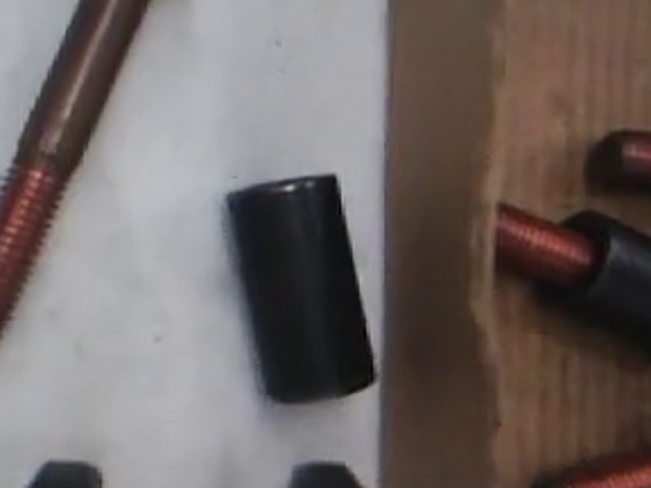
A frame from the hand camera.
distance from the copper bolt at (80,107) to the cardboard box at (439,154) is roughly 0.053 m
distance from point (75,346) to point (306,369) is roughly 0.035 m
distance from the black sleeve at (299,288) to point (588,10) is roughly 0.078 m
